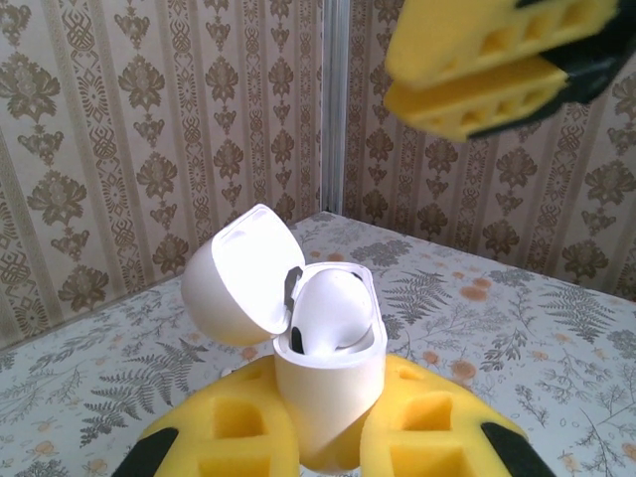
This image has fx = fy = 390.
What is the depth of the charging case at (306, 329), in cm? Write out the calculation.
Physical size ≈ 4.1 cm
Opposite edges: (227, 226), (368, 410)
Size in the image = √((368 - 227)² + (410 - 226)²) = 232 px
Depth = focal length · physical size / size in the image = 390 · 4.1 / 232 = 6.9 cm
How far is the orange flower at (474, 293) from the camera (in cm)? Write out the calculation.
Physical size ≈ 4.0 cm
Opposite edges: (460, 291), (486, 296)
Size in the image = √((486 - 460)² + (296 - 291)²) = 26 px
Depth = focal length · physical size / size in the image = 390 · 4.0 / 26 = 60.0 cm
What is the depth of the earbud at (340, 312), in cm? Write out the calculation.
Physical size ≈ 1.4 cm
Opposite edges: (293, 312), (372, 312)
Size in the image = 372 - 293 = 79 px
Depth = focal length · physical size / size in the image = 390 · 1.4 / 79 = 6.9 cm
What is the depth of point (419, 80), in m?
0.119
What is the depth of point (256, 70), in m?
0.700
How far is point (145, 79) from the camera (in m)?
0.551
